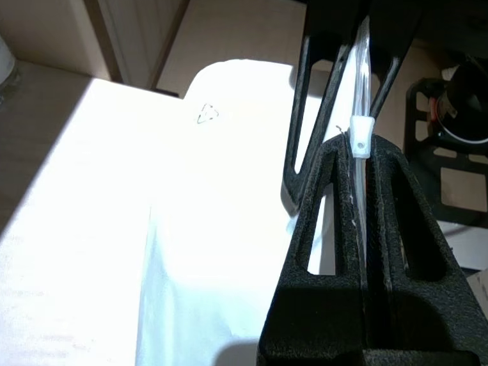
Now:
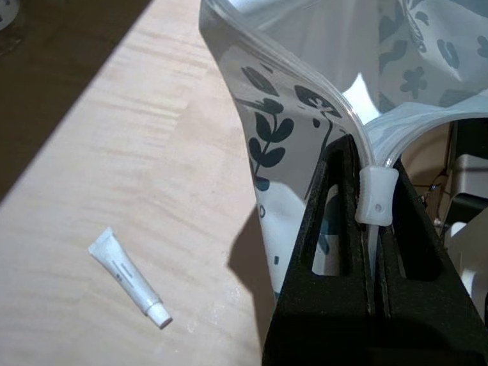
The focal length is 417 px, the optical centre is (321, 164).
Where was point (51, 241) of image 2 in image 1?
out of view
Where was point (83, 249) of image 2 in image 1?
out of view
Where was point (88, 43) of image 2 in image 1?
[9, 165]
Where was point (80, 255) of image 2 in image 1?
out of view
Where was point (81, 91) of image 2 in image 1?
[5, 225]
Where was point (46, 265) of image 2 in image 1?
out of view
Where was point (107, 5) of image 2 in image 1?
[28, 116]
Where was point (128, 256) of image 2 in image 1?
out of view
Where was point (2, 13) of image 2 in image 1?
out of view
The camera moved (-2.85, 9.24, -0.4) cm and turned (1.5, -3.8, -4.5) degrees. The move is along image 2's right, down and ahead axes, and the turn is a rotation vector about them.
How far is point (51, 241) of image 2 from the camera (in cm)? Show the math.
In image 1: out of view, so can't triangulate
Estimated depth ≈ 27.1 cm
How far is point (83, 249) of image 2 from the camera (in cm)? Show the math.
In image 1: out of view, so can't triangulate
Estimated depth ≈ 27.3 cm
